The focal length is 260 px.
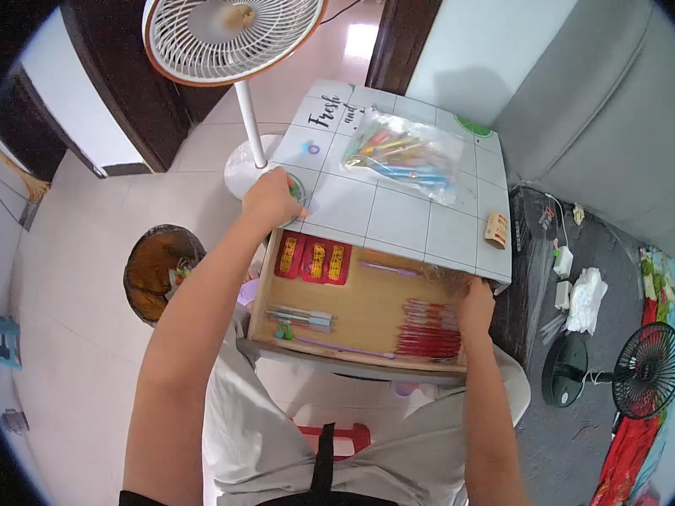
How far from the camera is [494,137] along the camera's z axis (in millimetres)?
511

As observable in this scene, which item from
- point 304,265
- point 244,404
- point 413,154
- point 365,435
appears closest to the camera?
point 244,404

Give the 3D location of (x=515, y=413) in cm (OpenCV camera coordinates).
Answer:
(29.9, 27.5, 30.0)

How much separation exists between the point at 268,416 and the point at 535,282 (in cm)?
56.1

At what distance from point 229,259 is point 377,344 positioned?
342 millimetres

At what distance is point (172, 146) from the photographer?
94.1cm

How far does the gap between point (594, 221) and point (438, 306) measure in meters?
0.56

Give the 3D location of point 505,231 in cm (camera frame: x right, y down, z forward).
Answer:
(31.2, -4.3, 41.2)

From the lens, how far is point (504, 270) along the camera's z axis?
1.334 ft

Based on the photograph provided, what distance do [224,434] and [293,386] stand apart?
0.46 metres

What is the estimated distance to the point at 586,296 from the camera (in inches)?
14.68

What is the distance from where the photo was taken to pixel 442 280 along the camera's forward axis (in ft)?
1.70

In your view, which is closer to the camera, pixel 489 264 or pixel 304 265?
pixel 489 264

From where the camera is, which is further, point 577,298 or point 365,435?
point 365,435

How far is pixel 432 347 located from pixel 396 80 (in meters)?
0.59

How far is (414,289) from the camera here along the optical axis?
0.51m

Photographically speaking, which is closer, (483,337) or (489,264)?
(483,337)

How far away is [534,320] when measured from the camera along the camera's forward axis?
394 mm

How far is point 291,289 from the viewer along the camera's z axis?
1.621 ft

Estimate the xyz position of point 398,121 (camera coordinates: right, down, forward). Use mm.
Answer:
(118, -268, 469)

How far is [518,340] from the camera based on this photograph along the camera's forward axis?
414 millimetres

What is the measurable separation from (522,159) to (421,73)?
31.6cm

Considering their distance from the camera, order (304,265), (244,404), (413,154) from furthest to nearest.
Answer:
(304,265), (413,154), (244,404)
